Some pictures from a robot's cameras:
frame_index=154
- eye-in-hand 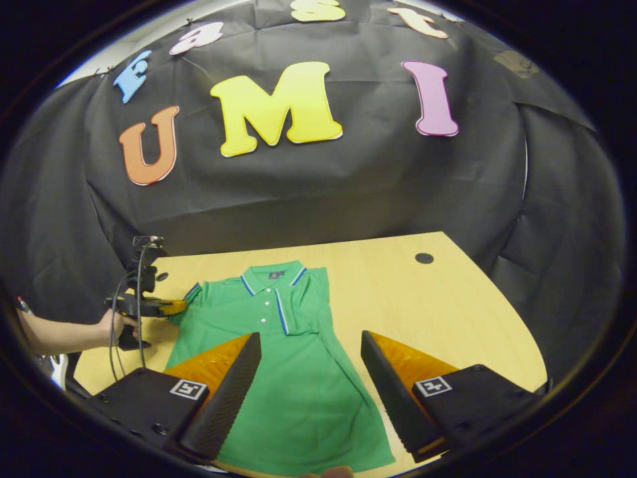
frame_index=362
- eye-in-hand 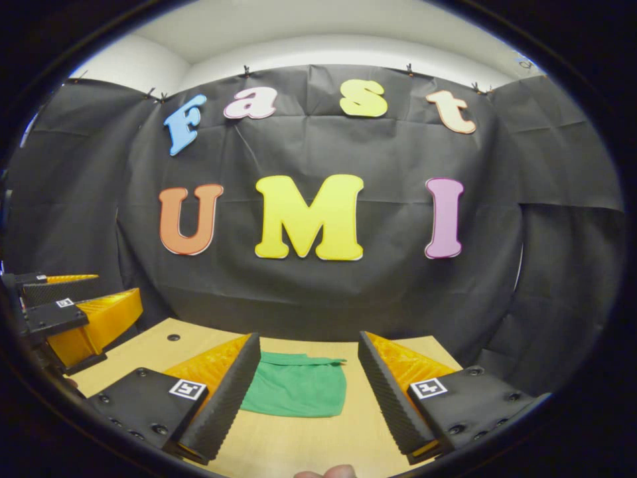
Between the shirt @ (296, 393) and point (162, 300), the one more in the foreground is the shirt @ (296, 393).
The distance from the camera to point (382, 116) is 707 mm.
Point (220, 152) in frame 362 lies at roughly 705 mm from the camera.
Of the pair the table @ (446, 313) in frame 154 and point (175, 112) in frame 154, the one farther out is point (175, 112) in frame 154.
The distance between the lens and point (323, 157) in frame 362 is 698 mm.
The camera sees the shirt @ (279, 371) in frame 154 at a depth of 288 mm.
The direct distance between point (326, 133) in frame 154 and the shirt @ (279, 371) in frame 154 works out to 621 mm.
